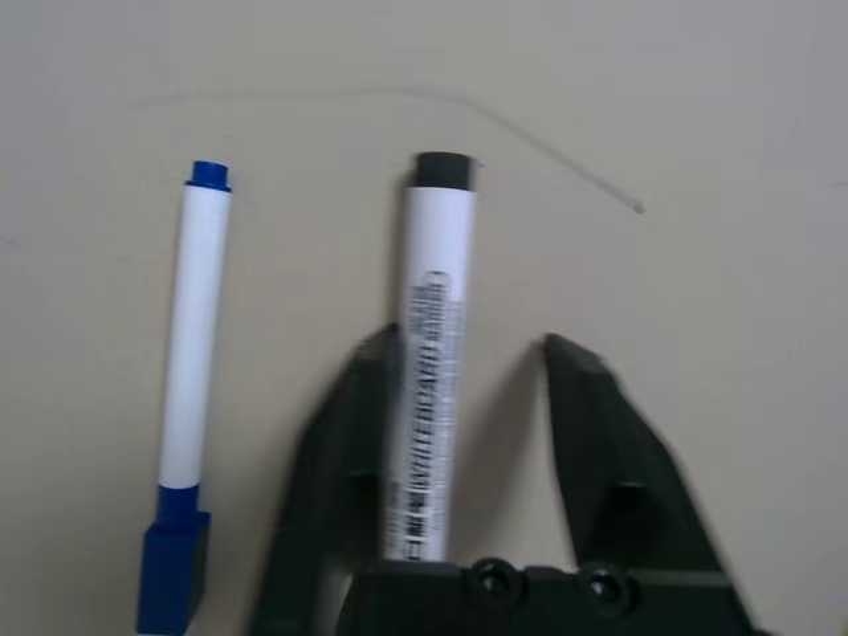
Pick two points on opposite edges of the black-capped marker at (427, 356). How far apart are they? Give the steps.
Physical size ≈ 1.2 cm
Endpoints: (403, 354), (457, 359)
Size in the image = sqrt((457 - 403)^2 + (359 - 354)^2) = 54 px
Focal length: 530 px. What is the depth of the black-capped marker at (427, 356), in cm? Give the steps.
Depth = focal length * physical size / size in the image = 530 * 1.2 / 54 = 11.8 cm
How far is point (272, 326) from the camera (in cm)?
12.3
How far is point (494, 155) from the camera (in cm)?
12.5
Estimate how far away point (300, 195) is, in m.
0.120
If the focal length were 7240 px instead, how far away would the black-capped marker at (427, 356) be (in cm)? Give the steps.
Depth = focal length * physical size / size in the image = 7240 * 1.2 / 54 = 160.9 cm
